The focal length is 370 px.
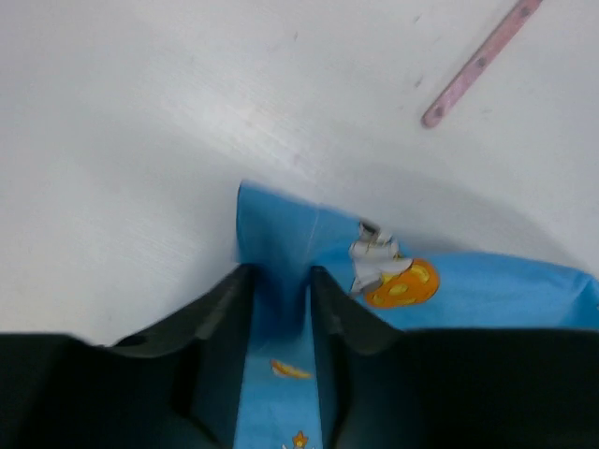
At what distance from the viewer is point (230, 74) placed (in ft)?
0.79

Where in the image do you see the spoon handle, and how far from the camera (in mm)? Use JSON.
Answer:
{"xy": [477, 65], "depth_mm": 259}

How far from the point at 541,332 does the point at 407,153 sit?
24.6 centimetres

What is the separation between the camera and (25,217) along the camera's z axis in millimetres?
244

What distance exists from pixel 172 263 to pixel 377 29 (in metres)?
0.22

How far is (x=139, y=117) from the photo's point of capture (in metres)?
0.24

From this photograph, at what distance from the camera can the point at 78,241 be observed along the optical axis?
0.25m

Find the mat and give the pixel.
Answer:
(271, 220)

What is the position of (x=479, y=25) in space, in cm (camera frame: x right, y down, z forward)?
(13.0, -14.5, 25.5)

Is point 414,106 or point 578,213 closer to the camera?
point 414,106

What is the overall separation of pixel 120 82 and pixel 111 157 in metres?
0.05

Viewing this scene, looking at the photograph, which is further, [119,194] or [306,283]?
[119,194]

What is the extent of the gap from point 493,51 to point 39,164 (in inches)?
12.73

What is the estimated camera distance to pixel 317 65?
247 millimetres

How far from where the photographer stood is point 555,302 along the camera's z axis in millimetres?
246

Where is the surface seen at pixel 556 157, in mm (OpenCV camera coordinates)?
(202, -56, 279)

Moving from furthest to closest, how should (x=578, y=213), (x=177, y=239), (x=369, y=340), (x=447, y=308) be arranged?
(x=578, y=213), (x=177, y=239), (x=447, y=308), (x=369, y=340)

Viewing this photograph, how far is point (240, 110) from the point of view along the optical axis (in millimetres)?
246

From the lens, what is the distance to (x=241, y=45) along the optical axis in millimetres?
239
